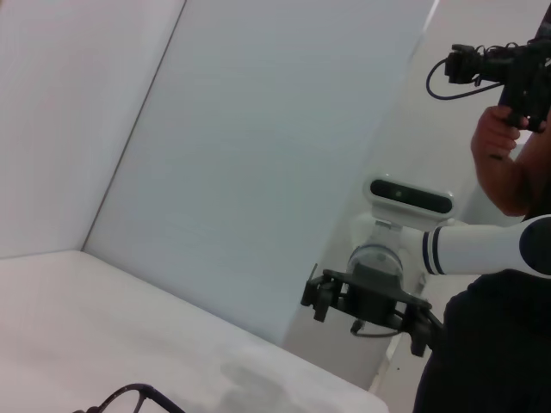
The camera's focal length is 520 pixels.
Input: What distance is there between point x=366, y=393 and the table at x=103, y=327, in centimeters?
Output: ~43.1 cm
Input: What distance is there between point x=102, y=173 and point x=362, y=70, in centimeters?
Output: ~47.3 cm
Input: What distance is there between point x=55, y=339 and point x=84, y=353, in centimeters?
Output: ~3.5 cm
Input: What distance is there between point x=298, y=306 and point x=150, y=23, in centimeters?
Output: ~52.4 cm
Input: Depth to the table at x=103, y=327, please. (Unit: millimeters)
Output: ~662 mm
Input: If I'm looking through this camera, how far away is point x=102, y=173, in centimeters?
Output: ~89.7 cm
